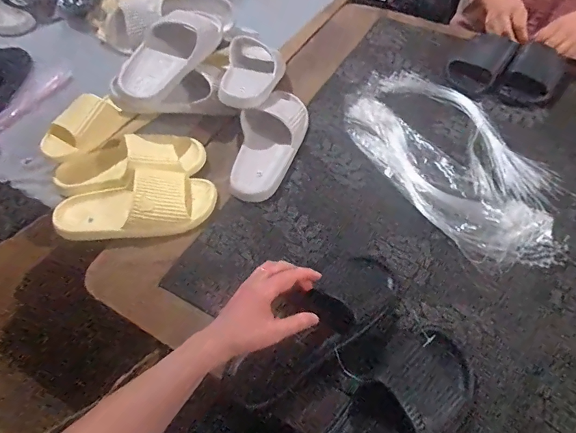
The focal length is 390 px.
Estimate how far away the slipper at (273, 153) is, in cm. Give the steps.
Opposite edges: (279, 90), (261, 202)
Actual span across the view ≈ 20.9 cm
Span in pixels = sqrt((279 - 261)^2 + (202 - 90)^2) = 113 px
Distance = focal length * actual span / span in pixels = 390 * 20.9 / 113 = 72.1 cm
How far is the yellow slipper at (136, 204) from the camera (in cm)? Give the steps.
Opposite edges: (53, 210), (217, 200)
Actual span across the view ≈ 26.2 cm
Span in pixels = sqrt((217 - 53)^2 + (210 - 200)^2) = 164 px
Distance = focal length * actual span / span in pixels = 390 * 26.2 / 164 = 62.3 cm
